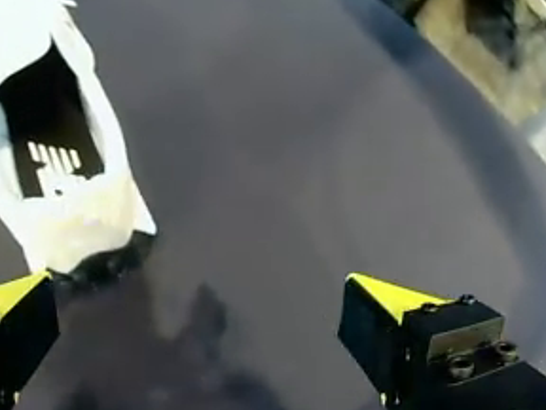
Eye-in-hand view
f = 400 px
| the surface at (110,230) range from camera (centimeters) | 18.6 |
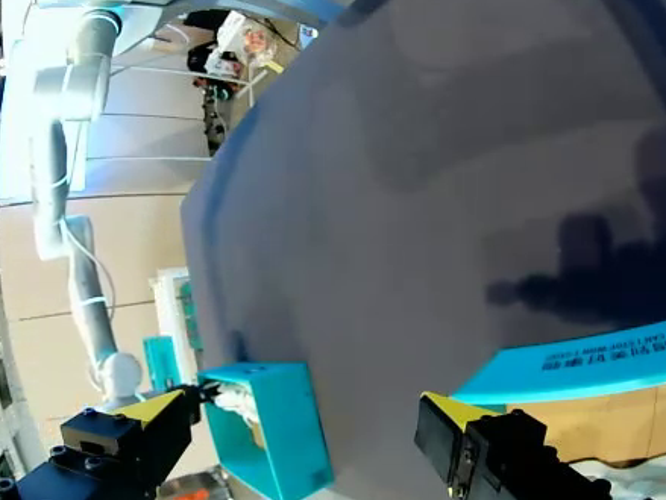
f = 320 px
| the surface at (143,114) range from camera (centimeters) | 228.1 |
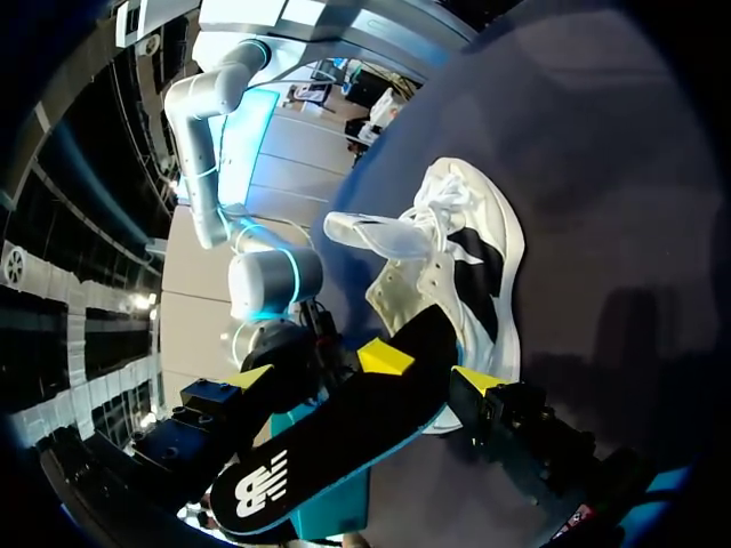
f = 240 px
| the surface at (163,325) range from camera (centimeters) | 165.5 |
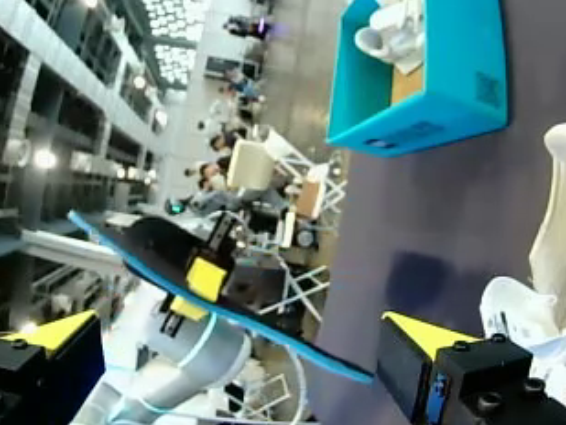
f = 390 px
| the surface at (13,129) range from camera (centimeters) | 490.8 |
